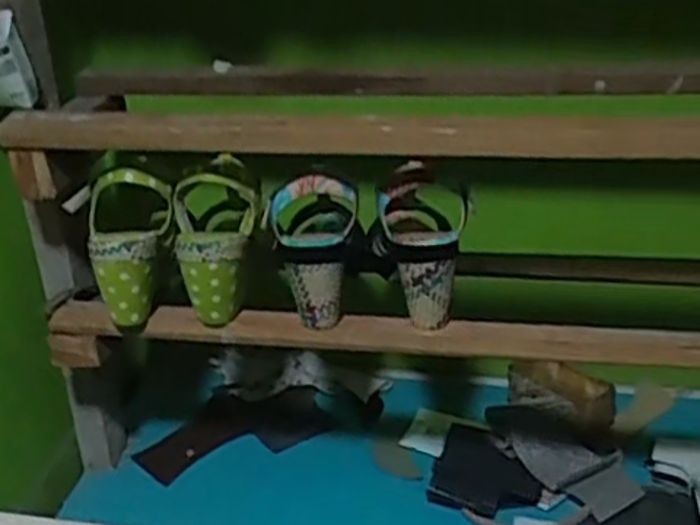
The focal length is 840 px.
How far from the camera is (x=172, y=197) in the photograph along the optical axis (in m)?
0.798

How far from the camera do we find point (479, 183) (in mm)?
981

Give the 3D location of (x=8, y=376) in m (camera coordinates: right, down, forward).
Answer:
(-0.378, 0.126, 0.926)

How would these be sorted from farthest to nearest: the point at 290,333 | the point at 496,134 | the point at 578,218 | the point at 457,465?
the point at 578,218
the point at 457,465
the point at 290,333
the point at 496,134

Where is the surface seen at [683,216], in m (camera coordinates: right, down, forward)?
(0.411, -0.057, 1.050)

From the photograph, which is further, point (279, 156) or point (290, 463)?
point (290, 463)

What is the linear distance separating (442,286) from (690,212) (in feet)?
1.463

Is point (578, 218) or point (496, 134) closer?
point (496, 134)

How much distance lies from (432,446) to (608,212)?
35.7 centimetres

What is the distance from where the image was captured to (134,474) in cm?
100.1

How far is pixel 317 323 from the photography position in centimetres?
78.2

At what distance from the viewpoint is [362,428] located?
3.509 feet

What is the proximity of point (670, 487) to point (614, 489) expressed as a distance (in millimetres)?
60

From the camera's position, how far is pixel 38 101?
2.585 feet

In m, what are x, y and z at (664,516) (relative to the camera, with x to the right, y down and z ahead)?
(0.329, 0.267, 0.892)

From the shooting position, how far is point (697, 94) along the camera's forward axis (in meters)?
0.799

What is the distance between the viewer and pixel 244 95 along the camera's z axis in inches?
33.35

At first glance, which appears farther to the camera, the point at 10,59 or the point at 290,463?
the point at 290,463

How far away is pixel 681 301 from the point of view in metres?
0.915

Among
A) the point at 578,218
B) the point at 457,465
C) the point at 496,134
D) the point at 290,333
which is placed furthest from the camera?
the point at 578,218

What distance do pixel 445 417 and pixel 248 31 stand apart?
1.919 feet

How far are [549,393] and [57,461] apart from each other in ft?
1.970

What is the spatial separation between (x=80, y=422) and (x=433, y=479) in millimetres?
413
